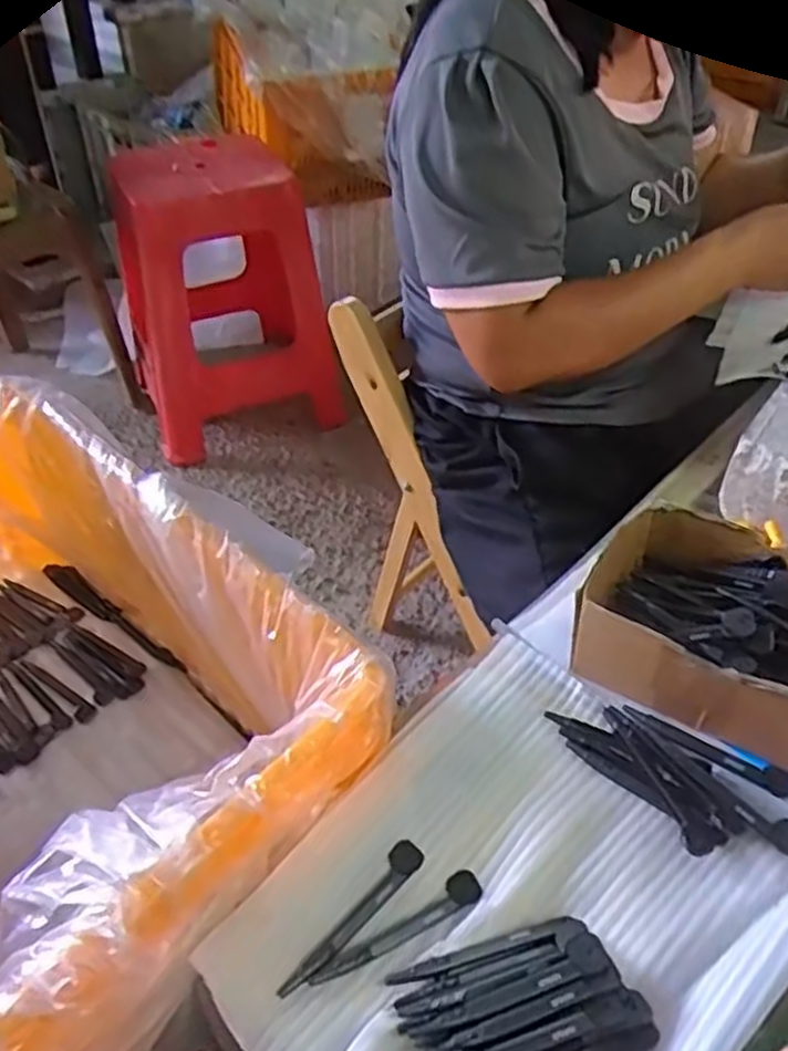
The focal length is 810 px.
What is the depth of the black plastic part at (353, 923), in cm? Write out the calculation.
Edge pixels: (416, 847), (277, 994)
Actual span: about 10.4 cm
Span in the image = sqrt((416 - 277)^2 + (994 - 847)^2) = 202 px
Distance = focal length * actual span / span in the image = 810 * 10.4 / 202 = 41.7 cm
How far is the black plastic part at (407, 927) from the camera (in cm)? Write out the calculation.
Edge pixels: (312, 985), (474, 874)
Actual span: about 10.0 cm
Span in the image = sqrt((474 - 312)^2 + (985 - 874)^2) = 196 px
Distance = focal length * actual span / span in the image = 810 * 10.0 / 196 = 41.3 cm
